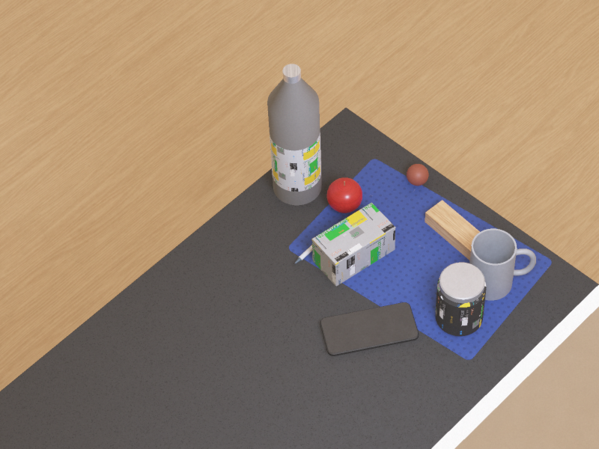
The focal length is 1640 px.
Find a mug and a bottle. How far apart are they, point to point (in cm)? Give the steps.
Mug: at (498, 261), depth: about 283.2 cm
Bottle: at (295, 138), depth: about 279.1 cm
Difference across the image: about 40.9 cm
Depth difference = 283.2 - 279.1 = 4.1 cm
Total distance = sqrt(difference across the image^2 + depth difference^2) = sqrt(40.9^2 + 4.1^2) = 41.1 cm
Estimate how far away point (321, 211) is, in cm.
293.1
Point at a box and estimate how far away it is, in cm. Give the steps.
Pixel: (353, 244)
Edge pixels: (318, 266), (389, 221)
Span in the image = sqrt((389 - 318)^2 + (266 - 221)^2) = 84 px
True span: about 14.3 cm
Depth = focal length * true span / span in the image = 1640 * 14.3 / 84 = 279.2 cm
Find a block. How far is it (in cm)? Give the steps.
Pixel: (451, 227)
Edge pixels: (445, 239), (463, 218)
Span in the image = sqrt((463 - 445)^2 + (239 - 218)^2) = 28 px
True span: about 4.9 cm
Depth = focal length * true span / span in the image = 1640 * 4.9 / 28 = 287.0 cm
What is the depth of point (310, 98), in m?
2.754
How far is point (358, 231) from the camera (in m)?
2.816
